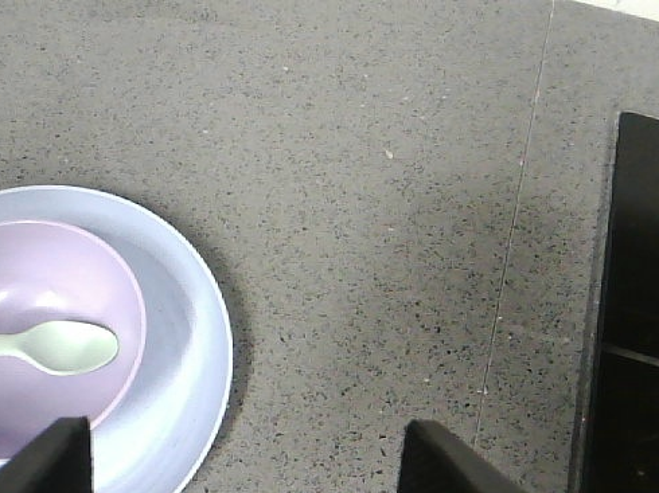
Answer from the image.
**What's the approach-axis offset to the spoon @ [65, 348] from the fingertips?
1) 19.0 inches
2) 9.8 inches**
2)

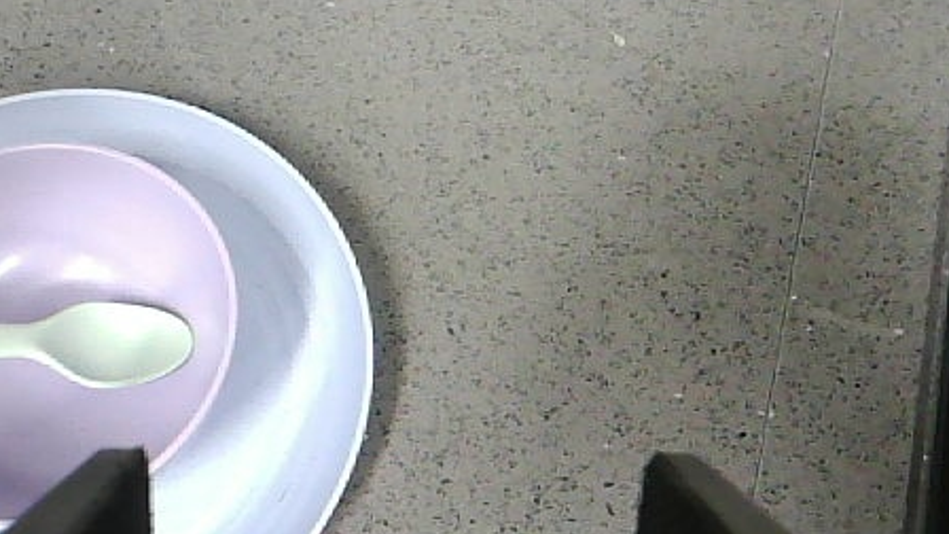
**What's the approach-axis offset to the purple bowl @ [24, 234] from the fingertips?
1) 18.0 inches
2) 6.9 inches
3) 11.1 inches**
3)

